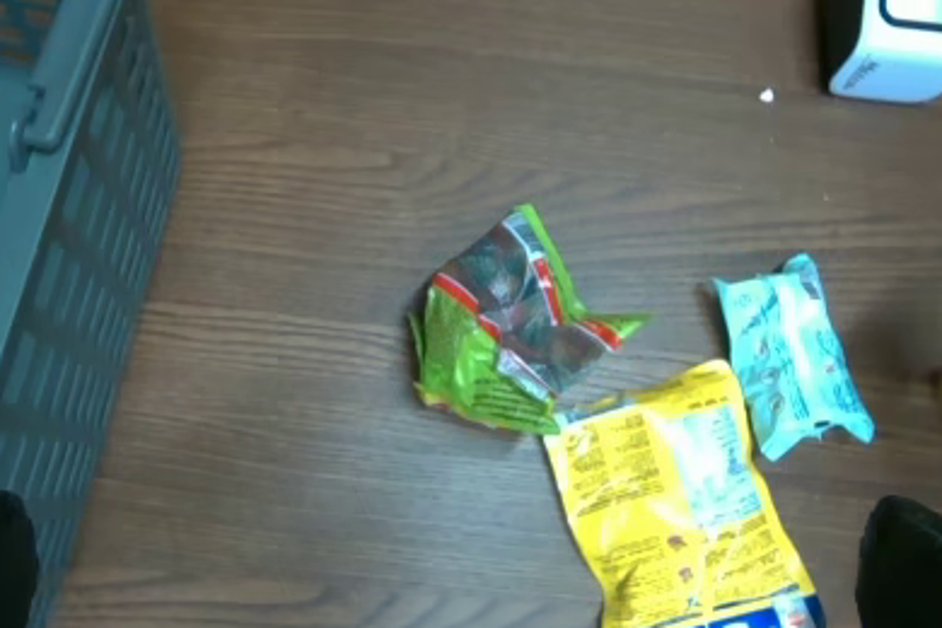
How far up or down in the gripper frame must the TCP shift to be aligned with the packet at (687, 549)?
29.6 cm down
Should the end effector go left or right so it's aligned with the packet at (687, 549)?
Right
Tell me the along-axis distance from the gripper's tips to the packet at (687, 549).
28.1 cm
